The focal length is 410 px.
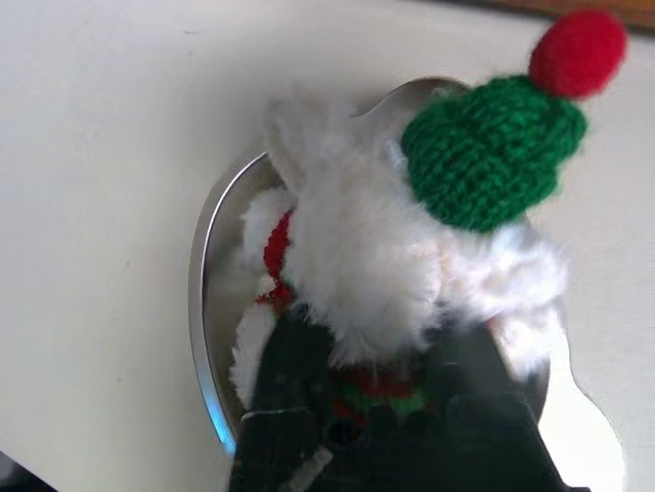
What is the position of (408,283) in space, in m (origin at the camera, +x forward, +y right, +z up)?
(0.067, 0.014, -0.006)

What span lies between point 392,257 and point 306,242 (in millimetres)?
18

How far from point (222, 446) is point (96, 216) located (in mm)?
112

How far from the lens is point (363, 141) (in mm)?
75

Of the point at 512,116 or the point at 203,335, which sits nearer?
the point at 512,116

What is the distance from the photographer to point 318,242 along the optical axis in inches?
2.90

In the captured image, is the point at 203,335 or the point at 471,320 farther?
the point at 203,335

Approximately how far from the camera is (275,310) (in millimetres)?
91

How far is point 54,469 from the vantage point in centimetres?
15.1

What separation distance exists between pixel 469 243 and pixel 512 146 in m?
0.017

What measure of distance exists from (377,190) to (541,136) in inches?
1.04

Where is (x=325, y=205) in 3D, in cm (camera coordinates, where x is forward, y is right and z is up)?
(7.4, 0.0, 0.7)

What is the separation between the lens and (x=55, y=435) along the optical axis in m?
0.154

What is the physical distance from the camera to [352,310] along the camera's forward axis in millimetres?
70

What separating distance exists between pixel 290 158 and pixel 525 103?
0.044m

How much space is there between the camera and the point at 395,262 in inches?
2.61

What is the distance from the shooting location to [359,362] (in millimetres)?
73

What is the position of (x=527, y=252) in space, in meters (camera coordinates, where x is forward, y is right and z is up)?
(0.073, 0.037, -0.001)

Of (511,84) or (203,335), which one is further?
(203,335)

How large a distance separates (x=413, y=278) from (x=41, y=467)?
0.169m

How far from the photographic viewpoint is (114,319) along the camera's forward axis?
0.159 m
